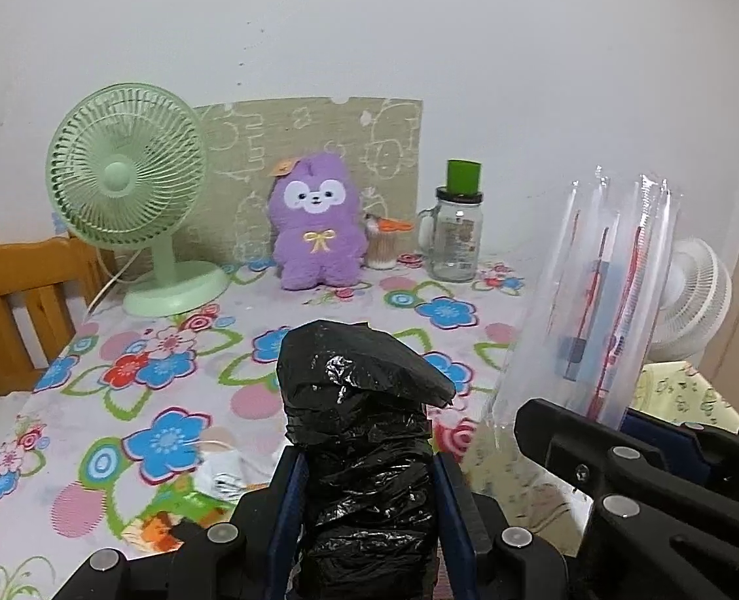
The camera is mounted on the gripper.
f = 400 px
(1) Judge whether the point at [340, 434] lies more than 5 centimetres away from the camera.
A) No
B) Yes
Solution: B
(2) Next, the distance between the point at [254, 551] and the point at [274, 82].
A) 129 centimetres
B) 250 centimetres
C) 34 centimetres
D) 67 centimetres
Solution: D
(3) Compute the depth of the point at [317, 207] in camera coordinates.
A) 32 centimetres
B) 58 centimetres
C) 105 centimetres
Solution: B
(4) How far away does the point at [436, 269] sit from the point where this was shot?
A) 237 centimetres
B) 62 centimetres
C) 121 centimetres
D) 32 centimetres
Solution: B
